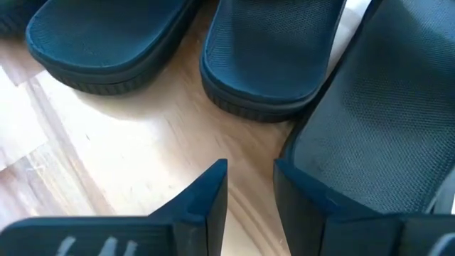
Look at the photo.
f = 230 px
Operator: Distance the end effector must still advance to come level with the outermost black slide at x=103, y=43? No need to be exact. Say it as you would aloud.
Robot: Five centimetres
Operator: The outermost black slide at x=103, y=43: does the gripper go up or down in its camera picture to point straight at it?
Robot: Up
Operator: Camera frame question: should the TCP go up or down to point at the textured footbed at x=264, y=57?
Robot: Up
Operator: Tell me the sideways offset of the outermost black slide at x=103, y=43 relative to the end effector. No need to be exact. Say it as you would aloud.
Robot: Nine centimetres to the left
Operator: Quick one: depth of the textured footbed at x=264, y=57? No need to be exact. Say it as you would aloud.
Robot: Fourteen centimetres
